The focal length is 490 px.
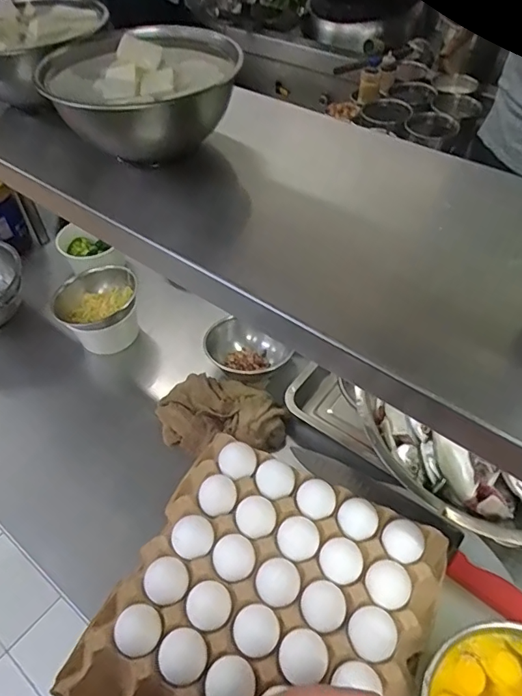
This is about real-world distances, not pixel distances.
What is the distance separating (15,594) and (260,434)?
1113mm

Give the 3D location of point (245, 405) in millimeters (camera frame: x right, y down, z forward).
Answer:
(-25, 93, 802)

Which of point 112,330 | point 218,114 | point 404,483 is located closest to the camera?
point 218,114

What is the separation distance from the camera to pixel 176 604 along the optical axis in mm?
470

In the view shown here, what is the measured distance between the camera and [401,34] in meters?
2.181

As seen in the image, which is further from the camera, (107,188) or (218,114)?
(107,188)

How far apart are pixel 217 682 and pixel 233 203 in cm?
46.4

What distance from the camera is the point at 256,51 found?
2157mm

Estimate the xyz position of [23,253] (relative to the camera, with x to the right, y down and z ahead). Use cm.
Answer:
(-54.5, -21.8, 113.7)

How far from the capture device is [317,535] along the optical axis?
19.78 inches

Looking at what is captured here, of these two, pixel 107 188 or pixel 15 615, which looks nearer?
pixel 107 188

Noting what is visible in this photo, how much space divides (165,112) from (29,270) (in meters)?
0.878

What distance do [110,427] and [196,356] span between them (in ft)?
0.687

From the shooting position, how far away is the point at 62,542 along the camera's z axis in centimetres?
88.8

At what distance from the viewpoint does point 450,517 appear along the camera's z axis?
55.6cm

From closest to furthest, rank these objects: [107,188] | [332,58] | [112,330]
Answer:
1. [107,188]
2. [112,330]
3. [332,58]

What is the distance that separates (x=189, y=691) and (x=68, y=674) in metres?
0.121

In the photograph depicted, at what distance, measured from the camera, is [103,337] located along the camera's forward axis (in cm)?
89.7

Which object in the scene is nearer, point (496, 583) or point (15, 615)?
point (496, 583)

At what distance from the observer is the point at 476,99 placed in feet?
5.355

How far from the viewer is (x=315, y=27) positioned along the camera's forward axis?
7.519ft

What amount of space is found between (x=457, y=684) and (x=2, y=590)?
1.418 metres

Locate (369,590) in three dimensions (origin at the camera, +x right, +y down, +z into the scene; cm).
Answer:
(10.4, 23.4, 47.6)
